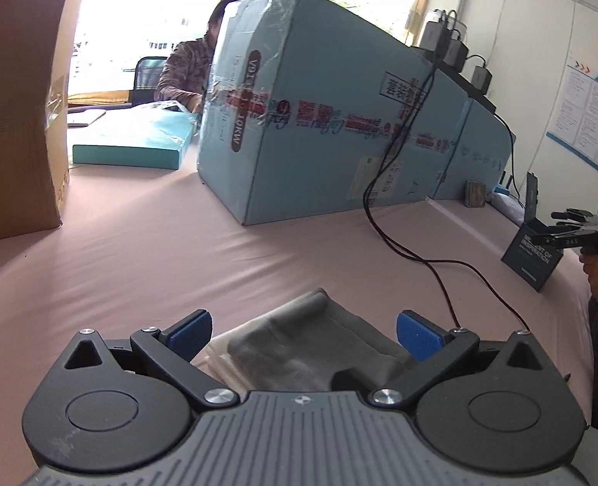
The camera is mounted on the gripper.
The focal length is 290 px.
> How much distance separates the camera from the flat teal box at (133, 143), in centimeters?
40.7
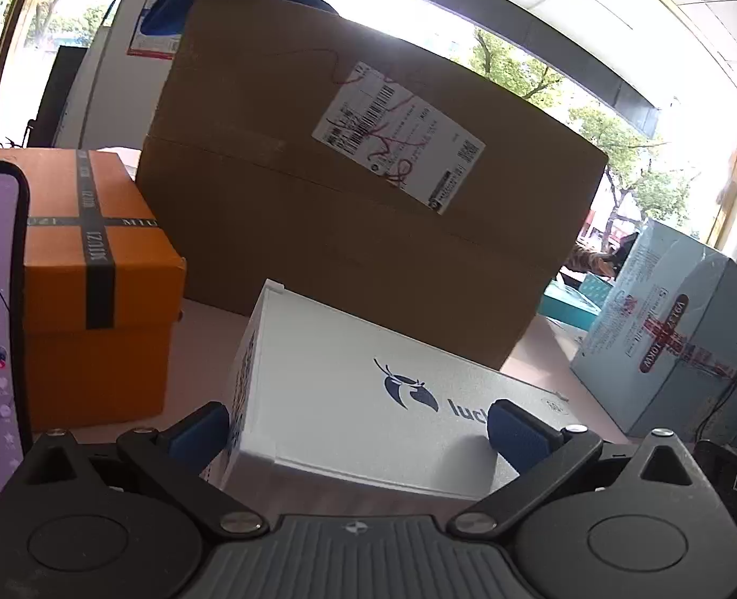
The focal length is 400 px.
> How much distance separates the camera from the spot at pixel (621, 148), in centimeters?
343.6
